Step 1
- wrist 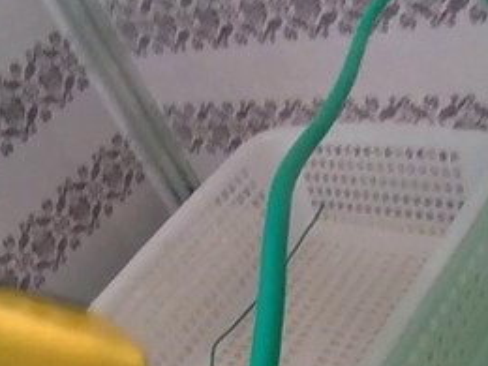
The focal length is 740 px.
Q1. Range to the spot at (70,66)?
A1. ~82.3 cm

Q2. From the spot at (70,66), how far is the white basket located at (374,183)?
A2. ~37.0 cm

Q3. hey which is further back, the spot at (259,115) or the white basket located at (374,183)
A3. The spot at (259,115)

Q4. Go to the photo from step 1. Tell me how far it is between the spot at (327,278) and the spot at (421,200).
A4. ~10.9 cm

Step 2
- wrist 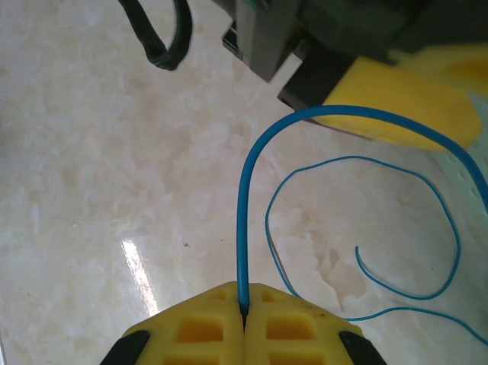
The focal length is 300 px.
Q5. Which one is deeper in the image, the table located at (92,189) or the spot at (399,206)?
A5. The table located at (92,189)

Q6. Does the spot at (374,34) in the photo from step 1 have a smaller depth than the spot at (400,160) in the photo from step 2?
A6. No

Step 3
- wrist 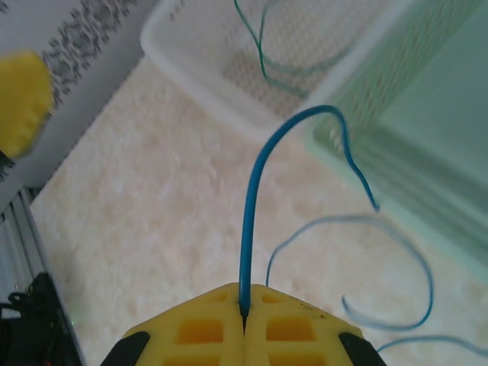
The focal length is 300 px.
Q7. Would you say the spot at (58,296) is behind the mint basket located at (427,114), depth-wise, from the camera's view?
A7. Yes

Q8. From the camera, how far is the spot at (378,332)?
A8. ~24.8 cm

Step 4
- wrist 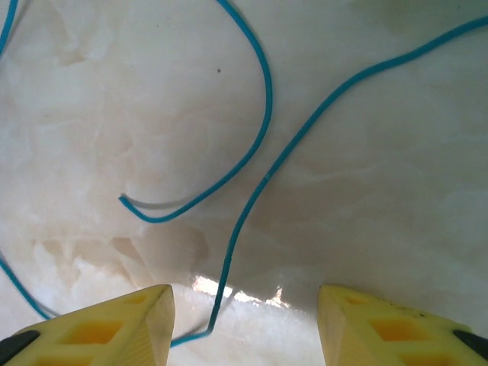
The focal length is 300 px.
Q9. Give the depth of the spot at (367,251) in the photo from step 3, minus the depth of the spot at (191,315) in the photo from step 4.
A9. 16.2 cm

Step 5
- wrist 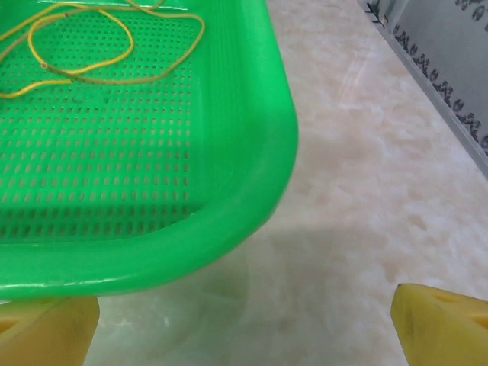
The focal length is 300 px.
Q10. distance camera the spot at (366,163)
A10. ~24.0 cm

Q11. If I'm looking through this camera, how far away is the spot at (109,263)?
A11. ~7.8 cm

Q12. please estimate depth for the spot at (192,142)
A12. ~22.6 cm

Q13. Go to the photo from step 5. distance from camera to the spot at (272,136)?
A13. ~11.0 cm

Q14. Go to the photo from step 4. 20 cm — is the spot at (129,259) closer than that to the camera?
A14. Yes

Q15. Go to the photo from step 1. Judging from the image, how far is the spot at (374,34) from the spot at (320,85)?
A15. ~8.6 cm

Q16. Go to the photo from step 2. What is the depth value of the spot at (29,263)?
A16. ~26.2 cm

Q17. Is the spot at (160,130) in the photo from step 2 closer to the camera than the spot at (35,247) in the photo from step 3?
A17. Yes

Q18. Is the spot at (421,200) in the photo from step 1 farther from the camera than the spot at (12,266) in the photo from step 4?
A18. Yes

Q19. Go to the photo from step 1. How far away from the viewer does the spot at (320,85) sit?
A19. ~70.4 cm

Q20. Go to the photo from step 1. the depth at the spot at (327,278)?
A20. ~65.8 cm

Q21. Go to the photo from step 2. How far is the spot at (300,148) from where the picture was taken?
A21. ~25.7 cm

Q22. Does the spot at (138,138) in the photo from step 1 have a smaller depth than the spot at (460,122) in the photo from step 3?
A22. No

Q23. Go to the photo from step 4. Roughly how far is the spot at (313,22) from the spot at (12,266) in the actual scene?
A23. ~15.6 cm

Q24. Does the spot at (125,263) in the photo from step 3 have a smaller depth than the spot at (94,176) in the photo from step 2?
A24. No

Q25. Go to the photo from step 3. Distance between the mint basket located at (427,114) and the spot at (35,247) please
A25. ~60.6 cm

